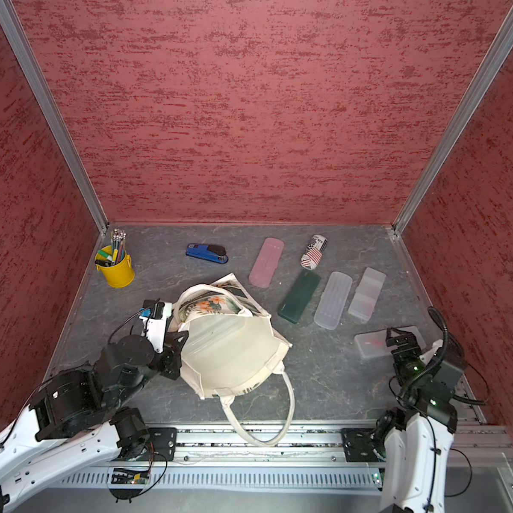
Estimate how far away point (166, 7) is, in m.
0.714
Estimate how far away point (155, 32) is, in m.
0.754
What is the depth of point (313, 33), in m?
0.753
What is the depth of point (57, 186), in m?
0.966
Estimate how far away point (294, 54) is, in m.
0.788
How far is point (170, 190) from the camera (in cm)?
113.6
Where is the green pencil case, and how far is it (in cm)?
(300, 295), 103.3 cm
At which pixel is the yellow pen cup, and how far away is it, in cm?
(113, 259), 98.6 cm
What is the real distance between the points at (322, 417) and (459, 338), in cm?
49.6
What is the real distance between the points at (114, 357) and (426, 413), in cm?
56.2
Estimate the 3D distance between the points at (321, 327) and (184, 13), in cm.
90.8
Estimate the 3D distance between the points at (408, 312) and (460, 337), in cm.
14.9
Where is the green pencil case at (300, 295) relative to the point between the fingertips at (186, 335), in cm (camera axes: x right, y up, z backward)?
32.0, 3.9, -36.7
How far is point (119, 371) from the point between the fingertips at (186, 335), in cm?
22.7
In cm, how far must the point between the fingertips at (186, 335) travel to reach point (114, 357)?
23.6
